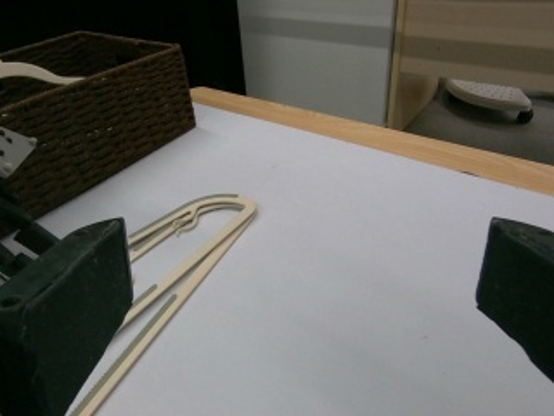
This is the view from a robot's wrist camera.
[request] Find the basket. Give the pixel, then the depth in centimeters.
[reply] (101, 96), 43.7 centimeters
